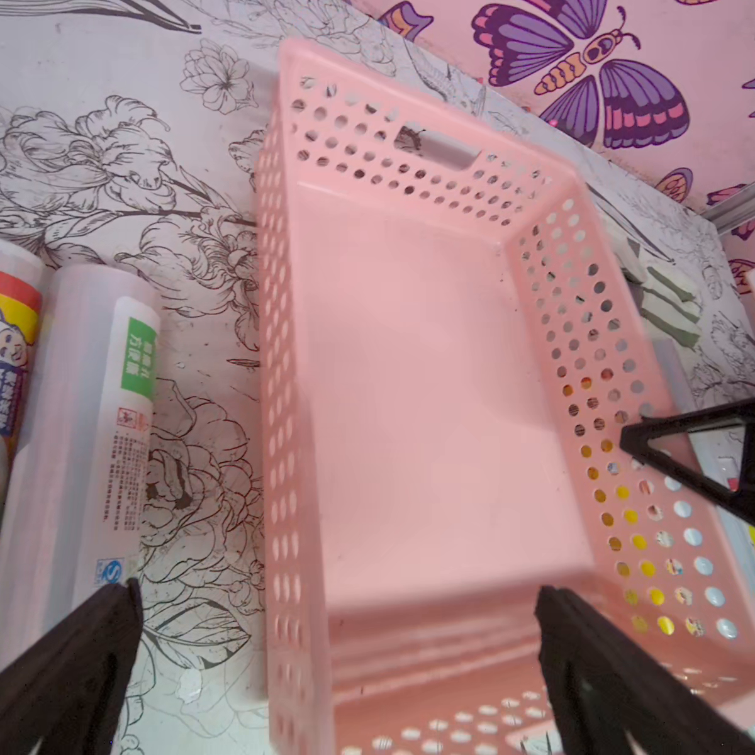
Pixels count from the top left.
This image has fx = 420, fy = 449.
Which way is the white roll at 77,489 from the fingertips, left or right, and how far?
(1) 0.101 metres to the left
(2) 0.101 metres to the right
(1)
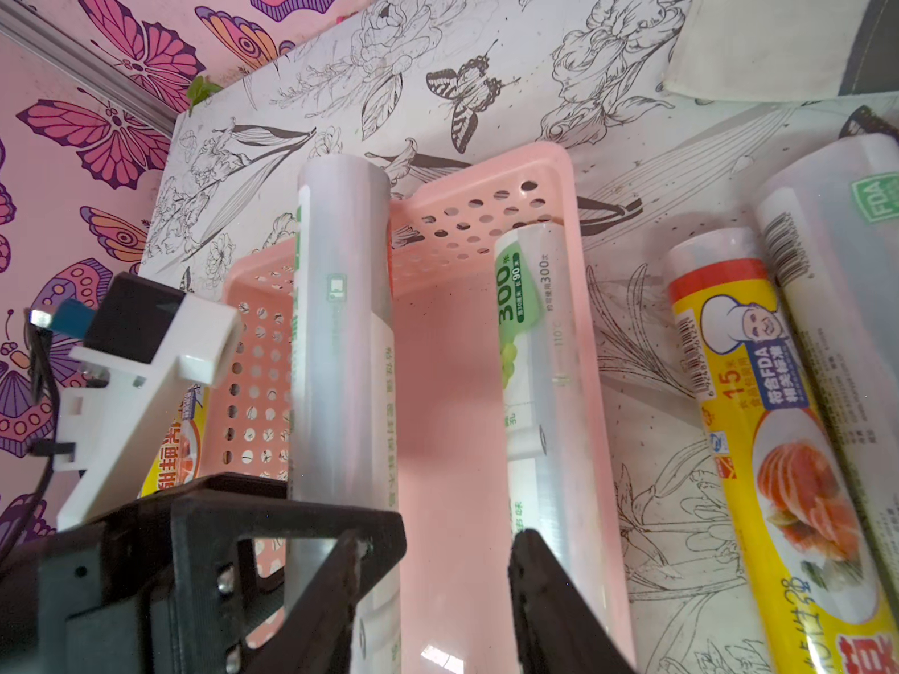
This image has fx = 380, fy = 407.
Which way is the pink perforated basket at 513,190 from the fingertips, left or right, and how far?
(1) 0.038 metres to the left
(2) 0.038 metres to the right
(2)
